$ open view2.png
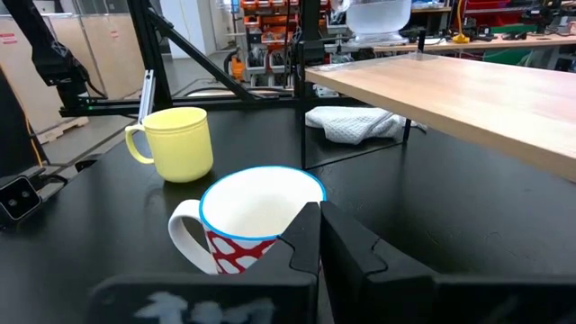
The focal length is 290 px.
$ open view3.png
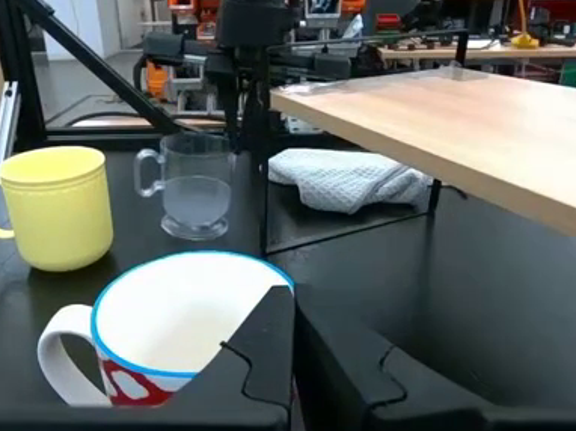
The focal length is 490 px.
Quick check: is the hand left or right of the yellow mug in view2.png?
right

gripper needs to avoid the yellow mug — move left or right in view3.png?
right

